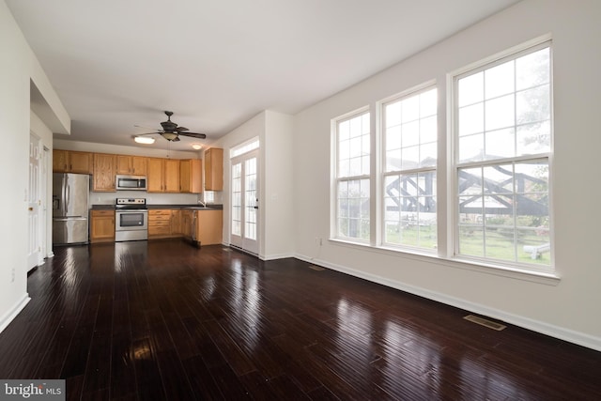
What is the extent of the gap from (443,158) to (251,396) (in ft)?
9.15

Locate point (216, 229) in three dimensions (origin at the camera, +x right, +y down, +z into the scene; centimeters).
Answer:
(-211, 73, 690)

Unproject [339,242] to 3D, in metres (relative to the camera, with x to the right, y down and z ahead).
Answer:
(0.61, 0.66, 4.29)

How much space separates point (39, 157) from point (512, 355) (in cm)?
670

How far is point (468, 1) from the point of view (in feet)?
7.80

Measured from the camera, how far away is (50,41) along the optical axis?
2.90 meters

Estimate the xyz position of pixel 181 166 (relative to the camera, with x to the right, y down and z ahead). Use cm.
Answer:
(-370, -105, 856)

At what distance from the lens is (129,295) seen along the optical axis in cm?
317

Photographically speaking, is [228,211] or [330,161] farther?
[228,211]

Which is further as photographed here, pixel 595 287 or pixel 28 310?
pixel 28 310

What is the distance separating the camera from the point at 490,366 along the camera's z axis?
181 cm

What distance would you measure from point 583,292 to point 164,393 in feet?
9.73

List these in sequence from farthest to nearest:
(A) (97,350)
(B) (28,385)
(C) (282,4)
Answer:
1. (C) (282,4)
2. (A) (97,350)
3. (B) (28,385)

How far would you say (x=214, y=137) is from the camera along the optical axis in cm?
715

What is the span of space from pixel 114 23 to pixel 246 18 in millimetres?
1271

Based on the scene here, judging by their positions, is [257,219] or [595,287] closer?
[595,287]

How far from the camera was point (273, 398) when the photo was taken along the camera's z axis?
1506 millimetres

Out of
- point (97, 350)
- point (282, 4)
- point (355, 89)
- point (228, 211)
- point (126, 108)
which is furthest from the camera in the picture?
point (228, 211)

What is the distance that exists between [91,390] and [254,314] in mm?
1327

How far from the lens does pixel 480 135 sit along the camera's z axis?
2754 millimetres

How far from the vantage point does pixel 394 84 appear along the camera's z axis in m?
3.48

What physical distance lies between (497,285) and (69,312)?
4059mm

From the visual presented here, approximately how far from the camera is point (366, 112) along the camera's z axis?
4.01 m
